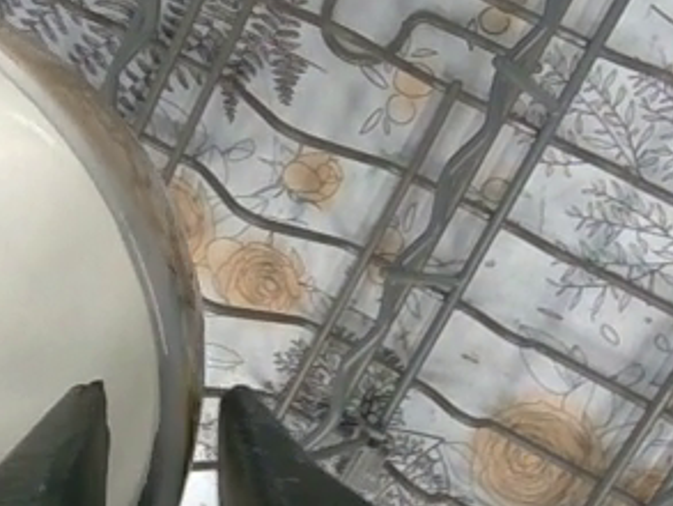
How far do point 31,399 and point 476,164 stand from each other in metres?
0.178

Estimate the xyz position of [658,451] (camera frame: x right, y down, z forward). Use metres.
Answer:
(0.099, 0.063, 0.331)

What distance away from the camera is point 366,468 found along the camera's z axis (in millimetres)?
341

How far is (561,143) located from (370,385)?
9.7 cm

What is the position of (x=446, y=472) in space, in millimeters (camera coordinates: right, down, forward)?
(35, 73, 339)

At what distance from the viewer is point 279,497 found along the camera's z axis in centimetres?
9.6

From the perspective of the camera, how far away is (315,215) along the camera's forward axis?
0.332m

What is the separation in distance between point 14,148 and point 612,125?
0.205m

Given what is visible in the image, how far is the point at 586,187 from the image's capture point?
1.059 feet

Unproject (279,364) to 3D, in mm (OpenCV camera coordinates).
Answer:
(-21, 38, 340)

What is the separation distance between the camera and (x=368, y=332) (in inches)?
13.18

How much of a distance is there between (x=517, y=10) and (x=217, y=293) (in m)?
0.130

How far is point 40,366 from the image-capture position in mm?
179

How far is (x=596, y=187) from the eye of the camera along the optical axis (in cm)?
32.3

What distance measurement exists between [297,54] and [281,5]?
0.018m

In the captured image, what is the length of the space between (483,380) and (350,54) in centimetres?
11.4

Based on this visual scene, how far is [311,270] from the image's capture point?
33.5 cm

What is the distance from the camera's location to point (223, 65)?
32.1cm
